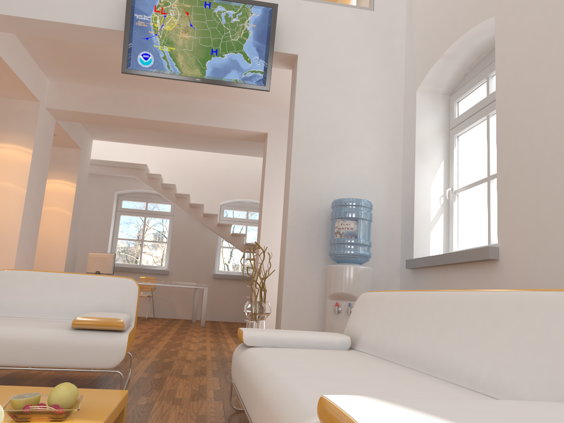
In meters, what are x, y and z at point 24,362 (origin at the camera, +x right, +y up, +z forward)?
(-1.29, -0.75, 2.44)

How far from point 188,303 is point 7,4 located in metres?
7.18

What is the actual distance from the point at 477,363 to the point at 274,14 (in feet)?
13.2

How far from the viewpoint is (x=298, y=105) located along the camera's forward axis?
4799 mm

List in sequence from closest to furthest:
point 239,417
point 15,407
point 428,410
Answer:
1. point 428,410
2. point 15,407
3. point 239,417

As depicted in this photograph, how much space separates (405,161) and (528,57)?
1.88 meters

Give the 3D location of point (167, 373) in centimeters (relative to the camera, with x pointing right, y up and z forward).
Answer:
(-83, -117, 353)

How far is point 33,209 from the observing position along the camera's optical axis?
6.74 meters

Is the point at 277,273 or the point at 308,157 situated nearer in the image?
the point at 308,157

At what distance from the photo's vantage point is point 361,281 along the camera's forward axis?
4139 millimetres

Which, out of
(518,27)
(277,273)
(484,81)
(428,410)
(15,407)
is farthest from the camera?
(277,273)

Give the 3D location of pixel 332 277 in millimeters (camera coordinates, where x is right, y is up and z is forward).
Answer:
(434, -571, 4205)

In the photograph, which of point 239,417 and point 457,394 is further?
point 239,417

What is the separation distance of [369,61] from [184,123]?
316cm

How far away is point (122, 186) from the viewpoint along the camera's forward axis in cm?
1071

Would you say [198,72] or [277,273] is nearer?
[198,72]

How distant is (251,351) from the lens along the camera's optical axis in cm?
215

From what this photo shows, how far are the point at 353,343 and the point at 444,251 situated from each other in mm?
2332

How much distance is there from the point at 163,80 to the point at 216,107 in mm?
892

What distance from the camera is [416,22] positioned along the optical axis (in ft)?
15.9

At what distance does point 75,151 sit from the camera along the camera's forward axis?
28.9 feet

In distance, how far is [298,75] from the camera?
485cm

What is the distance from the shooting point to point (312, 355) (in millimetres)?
2011
